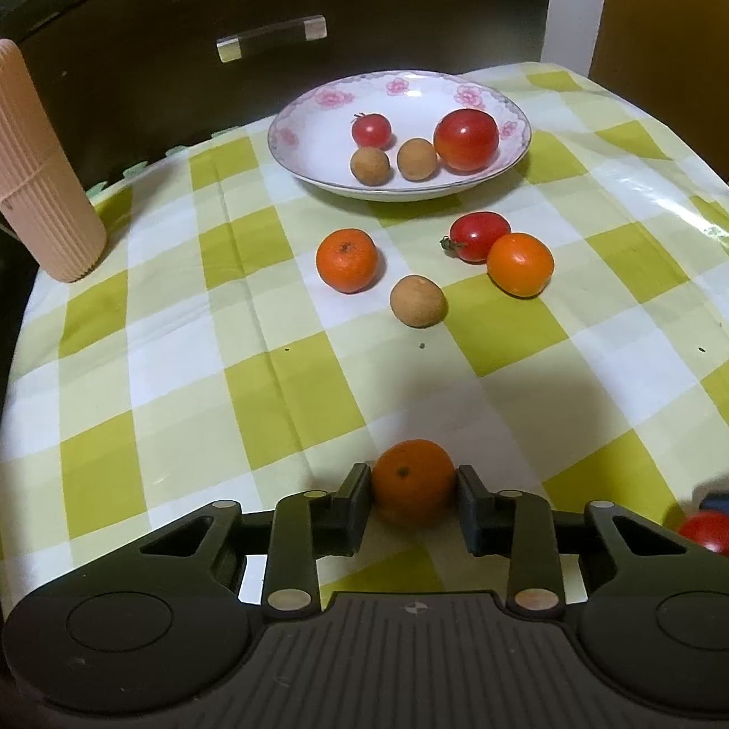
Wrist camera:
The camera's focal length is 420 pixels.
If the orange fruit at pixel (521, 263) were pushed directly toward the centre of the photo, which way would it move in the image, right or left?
Left.
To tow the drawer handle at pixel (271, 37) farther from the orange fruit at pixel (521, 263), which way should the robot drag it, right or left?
Left.
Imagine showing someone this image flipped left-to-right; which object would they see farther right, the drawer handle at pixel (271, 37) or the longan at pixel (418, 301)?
The drawer handle.
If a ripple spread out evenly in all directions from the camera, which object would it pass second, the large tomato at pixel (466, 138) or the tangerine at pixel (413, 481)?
The large tomato.
